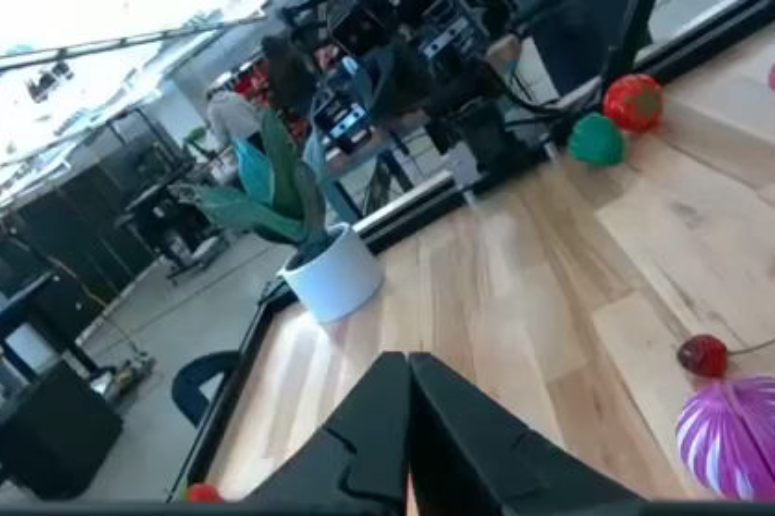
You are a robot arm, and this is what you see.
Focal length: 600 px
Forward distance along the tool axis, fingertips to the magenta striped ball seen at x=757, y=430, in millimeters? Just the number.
92
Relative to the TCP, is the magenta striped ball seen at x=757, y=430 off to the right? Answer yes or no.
yes
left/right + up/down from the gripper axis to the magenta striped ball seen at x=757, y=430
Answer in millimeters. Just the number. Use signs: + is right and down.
[136, 72]
